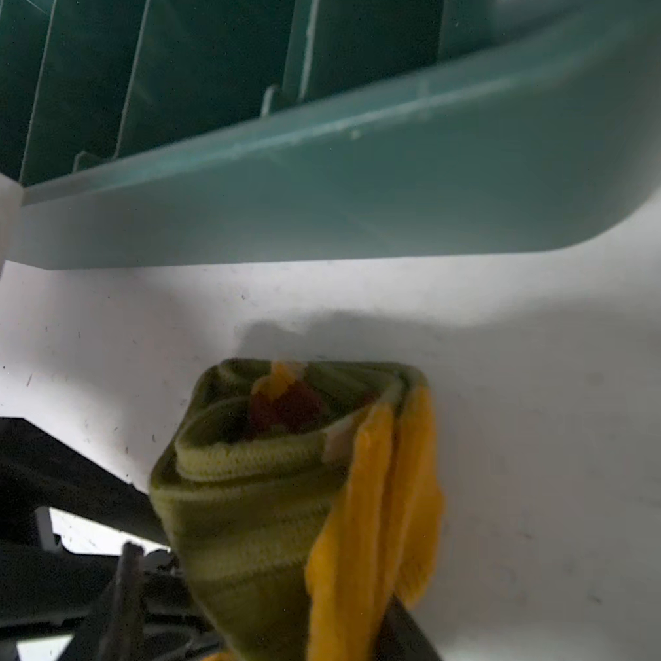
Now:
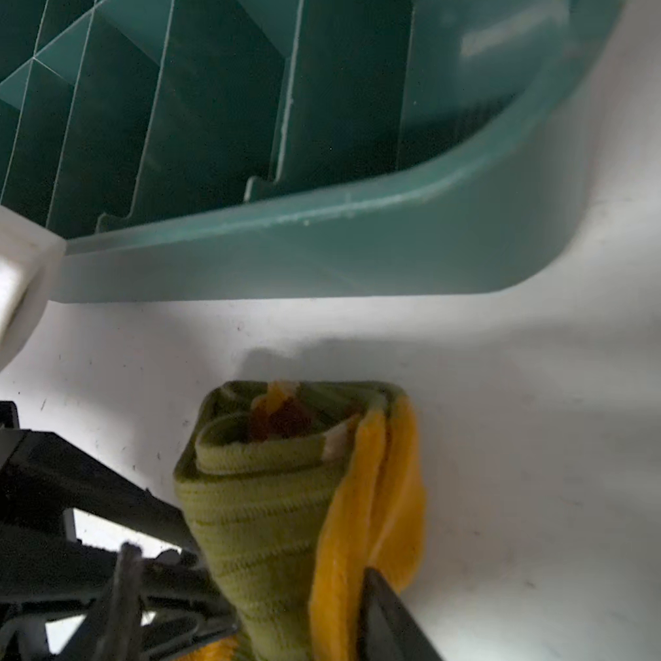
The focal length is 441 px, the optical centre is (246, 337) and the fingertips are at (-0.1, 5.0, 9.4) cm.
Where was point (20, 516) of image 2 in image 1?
out of view
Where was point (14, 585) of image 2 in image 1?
out of view
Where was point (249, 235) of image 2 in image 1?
[267, 162]
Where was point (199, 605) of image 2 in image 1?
[192, 619]
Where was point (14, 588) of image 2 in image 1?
out of view
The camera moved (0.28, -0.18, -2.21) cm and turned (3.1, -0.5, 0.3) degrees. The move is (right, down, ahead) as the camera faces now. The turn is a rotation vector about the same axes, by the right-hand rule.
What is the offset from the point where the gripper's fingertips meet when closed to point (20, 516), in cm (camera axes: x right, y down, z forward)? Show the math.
Match in image 1: out of view, so can't triangulate
Estimated depth ≈ 14.4 cm
Right of the camera ≈ -7.4 cm
Down from the camera ≈ 5.5 cm
From the fingertips = (right, down, depth) - fingertips = (-7.4, 5.5, 14.4) - (-0.1, 5.0, 9.4) = (-7.3, 0.5, 5.0) cm
Between the fingers? no
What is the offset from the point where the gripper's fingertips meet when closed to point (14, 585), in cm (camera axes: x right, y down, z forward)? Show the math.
Match in image 1: out of view, so can't triangulate
Estimated depth ≈ 10.7 cm
Right of the camera ≈ -5.6 cm
Down from the camera ≈ 5.6 cm
From the fingertips = (right, down, depth) - fingertips = (-5.6, 5.6, 10.7) - (-0.1, 5.0, 9.4) = (-5.5, 0.6, 1.3) cm
Between the fingers? no
